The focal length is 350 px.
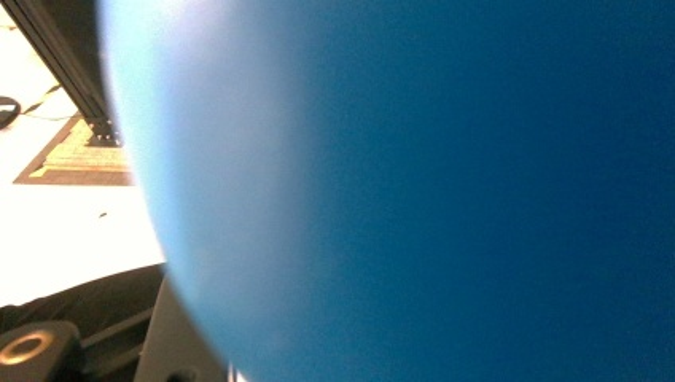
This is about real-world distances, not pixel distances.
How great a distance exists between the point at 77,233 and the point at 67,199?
183mm

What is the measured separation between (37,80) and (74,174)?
89.7 centimetres

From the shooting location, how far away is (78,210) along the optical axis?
1221mm

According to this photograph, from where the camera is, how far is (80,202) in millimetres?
1243

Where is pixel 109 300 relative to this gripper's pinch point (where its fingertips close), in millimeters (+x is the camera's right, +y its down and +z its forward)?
(-257, 113, 261)

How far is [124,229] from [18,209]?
425 millimetres

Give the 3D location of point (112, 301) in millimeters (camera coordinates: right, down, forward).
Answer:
(-244, 121, 373)

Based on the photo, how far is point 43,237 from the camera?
114.2 centimetres

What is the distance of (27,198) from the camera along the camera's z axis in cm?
125.8

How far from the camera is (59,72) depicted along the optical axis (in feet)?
4.721

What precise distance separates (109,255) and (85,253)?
0.081 metres

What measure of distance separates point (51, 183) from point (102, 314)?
1.271 meters

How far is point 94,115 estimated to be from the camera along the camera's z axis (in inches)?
57.52

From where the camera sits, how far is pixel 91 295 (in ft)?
1.238

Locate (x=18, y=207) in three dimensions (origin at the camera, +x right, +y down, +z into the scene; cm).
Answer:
(-114.0, 6.1, 122.9)

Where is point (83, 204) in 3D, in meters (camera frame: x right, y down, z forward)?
(-0.915, 0.051, 1.239)

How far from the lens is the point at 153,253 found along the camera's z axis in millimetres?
1110

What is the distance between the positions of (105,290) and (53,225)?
3.515 feet

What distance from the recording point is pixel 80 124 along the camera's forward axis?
1554 millimetres
